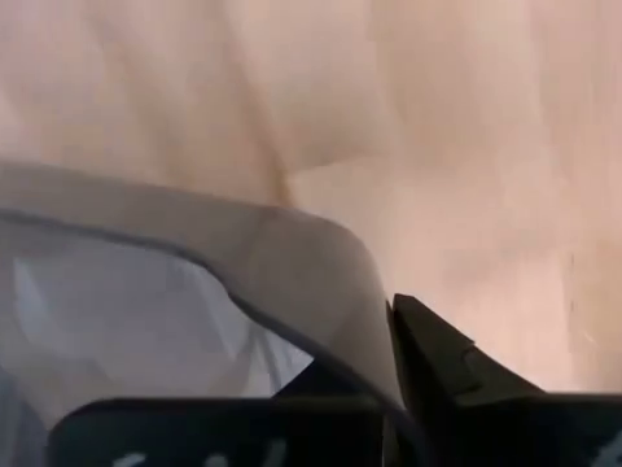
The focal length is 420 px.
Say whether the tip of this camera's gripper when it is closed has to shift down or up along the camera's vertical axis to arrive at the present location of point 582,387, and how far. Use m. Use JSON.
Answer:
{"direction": "down", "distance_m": 0.051}

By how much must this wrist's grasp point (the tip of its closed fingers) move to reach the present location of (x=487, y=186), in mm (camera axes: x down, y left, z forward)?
(-36, -44, 41)

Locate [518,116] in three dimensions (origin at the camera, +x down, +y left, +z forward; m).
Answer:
(-0.040, -0.070, 0.136)

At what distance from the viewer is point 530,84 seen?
5.17 inches

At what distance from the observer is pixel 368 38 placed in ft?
0.446

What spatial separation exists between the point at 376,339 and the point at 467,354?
0.054ft

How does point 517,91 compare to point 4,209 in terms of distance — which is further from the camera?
point 4,209

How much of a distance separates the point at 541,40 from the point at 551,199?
0.178 ft

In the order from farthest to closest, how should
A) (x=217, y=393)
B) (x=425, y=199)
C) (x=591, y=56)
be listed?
(x=217, y=393)
(x=425, y=199)
(x=591, y=56)

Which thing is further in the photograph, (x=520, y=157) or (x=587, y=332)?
(x=587, y=332)

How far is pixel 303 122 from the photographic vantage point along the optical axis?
0.153 metres

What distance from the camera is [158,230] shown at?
172 millimetres

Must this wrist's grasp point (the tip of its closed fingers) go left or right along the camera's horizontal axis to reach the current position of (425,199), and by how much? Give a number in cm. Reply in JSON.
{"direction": "right", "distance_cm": 2.3}

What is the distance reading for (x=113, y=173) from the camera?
0.578ft

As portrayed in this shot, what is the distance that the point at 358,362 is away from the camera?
68 millimetres

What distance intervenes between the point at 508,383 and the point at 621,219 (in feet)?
0.397

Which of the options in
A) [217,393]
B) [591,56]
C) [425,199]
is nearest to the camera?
[591,56]

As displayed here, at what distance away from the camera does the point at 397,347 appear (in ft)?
0.286

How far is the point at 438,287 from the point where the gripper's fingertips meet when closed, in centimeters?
7.2

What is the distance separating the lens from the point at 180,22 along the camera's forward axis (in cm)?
14.7

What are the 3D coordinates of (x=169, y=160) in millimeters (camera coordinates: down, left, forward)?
(-29, 55, 170)

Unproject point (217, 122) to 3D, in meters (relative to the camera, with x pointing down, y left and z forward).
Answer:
(-0.041, 0.034, 0.160)

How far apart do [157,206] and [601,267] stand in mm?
176

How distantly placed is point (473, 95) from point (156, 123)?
0.380 ft

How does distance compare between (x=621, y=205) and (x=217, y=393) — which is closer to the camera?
(x=621, y=205)

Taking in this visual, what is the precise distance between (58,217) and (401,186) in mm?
134

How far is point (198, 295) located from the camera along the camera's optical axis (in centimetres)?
17.6
